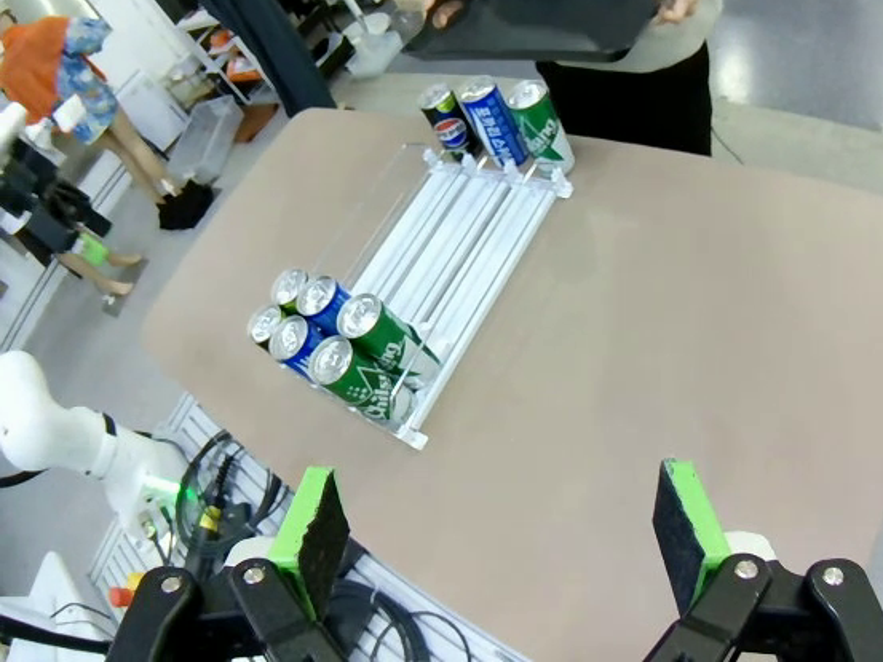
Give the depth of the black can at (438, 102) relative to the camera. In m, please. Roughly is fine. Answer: 0.76 meters
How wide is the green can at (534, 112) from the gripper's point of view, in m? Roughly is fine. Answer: 0.05 meters
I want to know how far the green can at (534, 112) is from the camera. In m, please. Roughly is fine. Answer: 0.67 meters
